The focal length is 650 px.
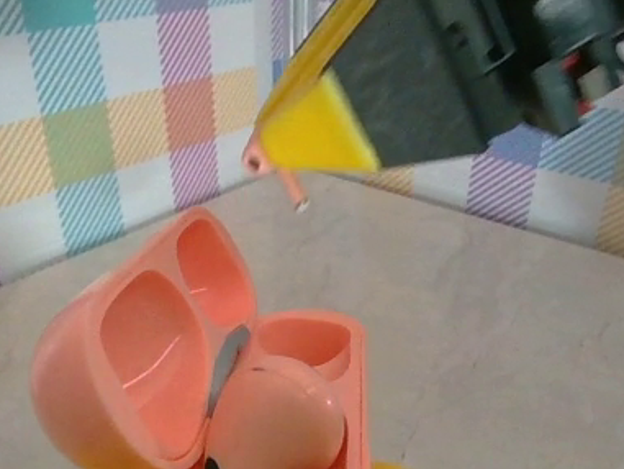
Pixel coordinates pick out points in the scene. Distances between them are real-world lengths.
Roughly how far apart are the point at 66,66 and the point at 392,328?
45.6 centimetres

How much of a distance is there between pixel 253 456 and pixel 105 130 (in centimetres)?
76.0

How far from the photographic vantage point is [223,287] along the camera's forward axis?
0.345 ft

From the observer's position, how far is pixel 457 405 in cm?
53.0

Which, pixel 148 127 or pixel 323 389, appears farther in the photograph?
pixel 148 127

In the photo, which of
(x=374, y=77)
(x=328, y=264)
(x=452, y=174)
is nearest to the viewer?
(x=374, y=77)

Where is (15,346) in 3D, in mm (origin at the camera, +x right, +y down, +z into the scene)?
(-279, 106, 585)

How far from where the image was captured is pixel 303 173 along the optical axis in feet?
3.352

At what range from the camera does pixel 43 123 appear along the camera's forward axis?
702mm

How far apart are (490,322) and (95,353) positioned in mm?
624

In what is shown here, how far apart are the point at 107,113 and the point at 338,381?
2.435 ft

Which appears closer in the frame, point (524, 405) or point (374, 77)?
point (374, 77)

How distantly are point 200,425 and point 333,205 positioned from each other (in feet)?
2.749

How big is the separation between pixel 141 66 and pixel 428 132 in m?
0.668

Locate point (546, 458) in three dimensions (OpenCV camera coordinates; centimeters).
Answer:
(17.4, 16.7, 48.0)

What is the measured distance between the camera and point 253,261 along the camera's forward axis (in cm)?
74.9

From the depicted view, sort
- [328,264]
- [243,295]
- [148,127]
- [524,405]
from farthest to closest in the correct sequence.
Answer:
[148,127]
[328,264]
[524,405]
[243,295]

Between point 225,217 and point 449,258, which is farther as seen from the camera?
point 225,217

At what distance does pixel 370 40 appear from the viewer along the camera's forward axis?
183 millimetres

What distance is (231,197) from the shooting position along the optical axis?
3.034 ft

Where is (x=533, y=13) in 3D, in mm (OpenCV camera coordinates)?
(59, -59, 177)

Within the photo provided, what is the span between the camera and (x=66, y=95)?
71.6 centimetres

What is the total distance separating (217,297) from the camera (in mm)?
104
